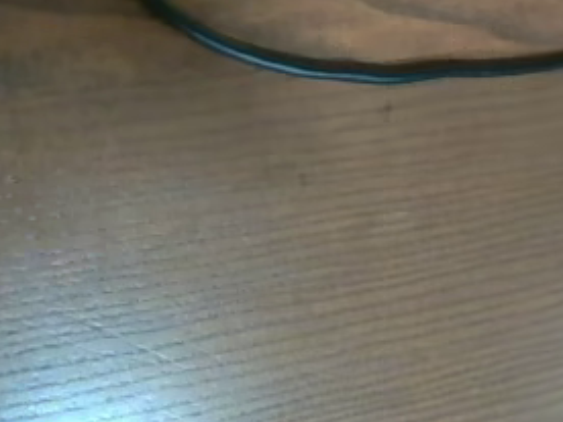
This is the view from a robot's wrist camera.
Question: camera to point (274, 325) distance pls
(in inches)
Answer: around 8.5 in

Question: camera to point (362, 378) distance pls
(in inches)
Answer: around 9.1 in

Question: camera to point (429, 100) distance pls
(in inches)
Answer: around 9.2 in

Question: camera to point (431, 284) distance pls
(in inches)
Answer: around 9.4 in

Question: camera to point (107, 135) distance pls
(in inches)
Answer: around 7.6 in

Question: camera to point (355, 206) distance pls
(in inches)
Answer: around 8.9 in

